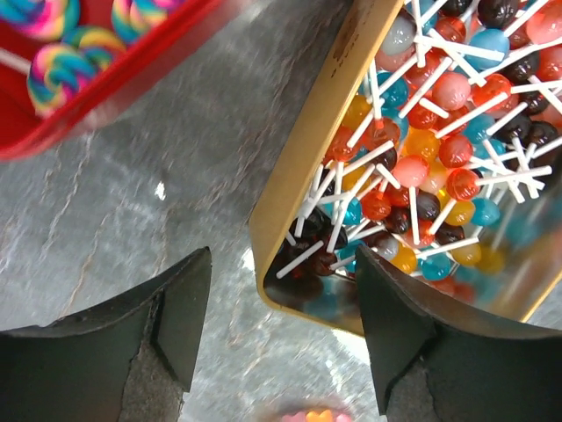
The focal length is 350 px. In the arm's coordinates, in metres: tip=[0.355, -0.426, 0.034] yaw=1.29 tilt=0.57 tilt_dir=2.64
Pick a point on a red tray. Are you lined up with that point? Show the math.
Red tray: at (159, 52)
Where the gripper would land: (282, 255)
Error right in the picture ≈ -0.035 m
Error up in the picture ≈ 0.076 m
Picture right, in the arm's axes = (cos(yaw), sin(yaw)) = (cos(1.29), sin(1.29)) = (0.277, 0.961)
Picture up, in the arm's axes = (-sin(yaw), cos(yaw)) = (-0.961, 0.277)
Move = error right × picture right + error up × picture up = -0.035 × (0.277, 0.961) + 0.076 × (-0.961, 0.277) = (-0.083, -0.013) m
Goal = tip + move = (0.355, -0.426) + (-0.083, -0.013) = (0.272, -0.439) m
Length of the move = √((-0.083)² + (-0.013)²) = 0.084 m
Lined up (within 0.02 m)? 0.084 ≥ 0.02, so no
